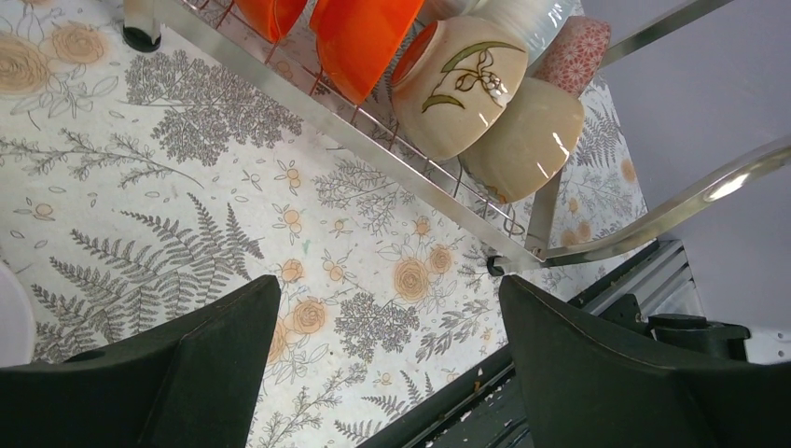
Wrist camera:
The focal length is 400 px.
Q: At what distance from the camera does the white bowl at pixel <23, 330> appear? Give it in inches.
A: 7.7 inches
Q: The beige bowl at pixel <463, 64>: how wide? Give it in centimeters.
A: 10.1 centimeters
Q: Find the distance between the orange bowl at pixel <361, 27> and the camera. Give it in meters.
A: 0.259 meters
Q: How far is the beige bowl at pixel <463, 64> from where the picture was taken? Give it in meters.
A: 0.276 meters
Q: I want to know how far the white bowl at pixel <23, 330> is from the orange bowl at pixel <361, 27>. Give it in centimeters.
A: 24.9 centimeters
